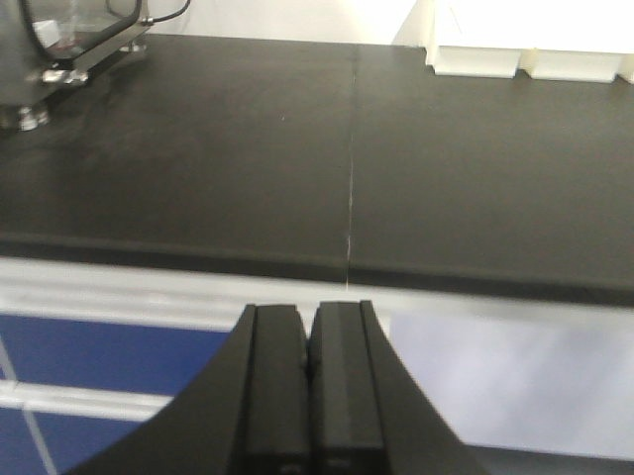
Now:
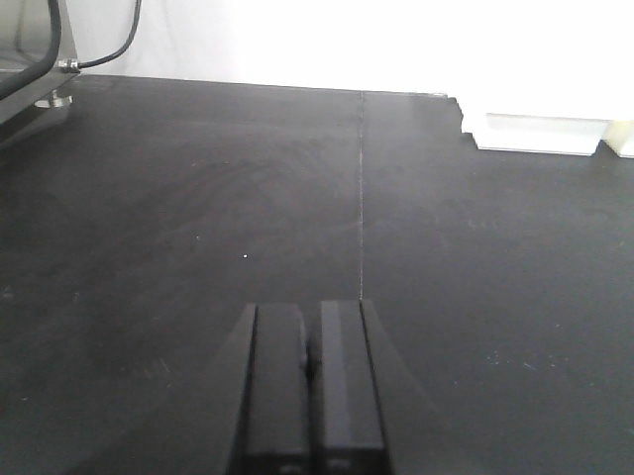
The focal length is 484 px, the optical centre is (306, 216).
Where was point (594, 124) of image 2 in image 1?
[512, 52]
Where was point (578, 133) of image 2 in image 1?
[501, 60]
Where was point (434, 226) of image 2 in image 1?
[399, 108]
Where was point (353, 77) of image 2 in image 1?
[350, 34]
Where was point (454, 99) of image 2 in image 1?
[423, 47]
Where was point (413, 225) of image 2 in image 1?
[386, 108]
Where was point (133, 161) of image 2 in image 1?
[200, 79]
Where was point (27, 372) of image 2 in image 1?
[174, 155]
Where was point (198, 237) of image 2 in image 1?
[253, 112]
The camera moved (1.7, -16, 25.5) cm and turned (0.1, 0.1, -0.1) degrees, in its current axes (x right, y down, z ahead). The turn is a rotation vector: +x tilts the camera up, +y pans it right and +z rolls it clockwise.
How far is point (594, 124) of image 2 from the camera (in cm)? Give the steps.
Same point in image 1: (512, 52)
Lens distortion: small
With the camera's turn undone = (512, 52) rotated by (-0.1, -0.1, 0.1) degrees = (511, 53)
Disparity in x = 511 - 594 = -83 px
Pixels from centre = 511 - 306 = 205 px
Depth = (focal length · move right - pixels from centre · move ahead) / disparity = (484 · 1.7 - 205 · 25.5) / (-83) = (822.8 - 5227.5) / (-83) = -4404.7 / (-83) = 53.1 cm
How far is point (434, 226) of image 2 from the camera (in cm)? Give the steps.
Same point in image 1: (399, 108)
Lens distortion: small
With the camera's turn undone = (399, 108) rotated by (-0.1, -0.1, 0.1) degrees = (398, 109)
Disparity in y = 109 - 226 = -117 px
Pixels from centre = 109 - 216 = -107 px
Depth = (focal length · move down - pixels from centre · move ahead) / disparity = (484 · (-16) - (-107) · 25.5) / (-117) = (-7744 - (-2728.5)) / (-117) = -5015.5 / (-117) = 42.9 cm
